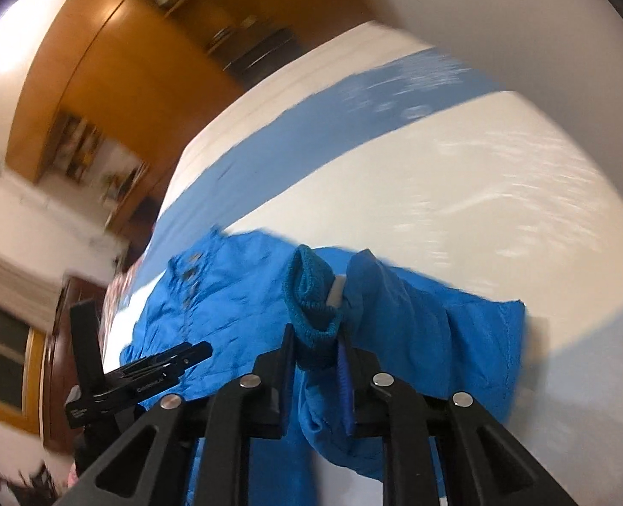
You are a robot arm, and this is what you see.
which nearer the point at [146, 125] vs the point at [458, 267]:
point at [458, 267]
nearest pick (the point at [152, 184], the point at [278, 463]):
point at [278, 463]
lens-to-point at [534, 235] distance (cm):
19
3D distance between the point at [534, 235] and the point at [146, 125] (cm):
237
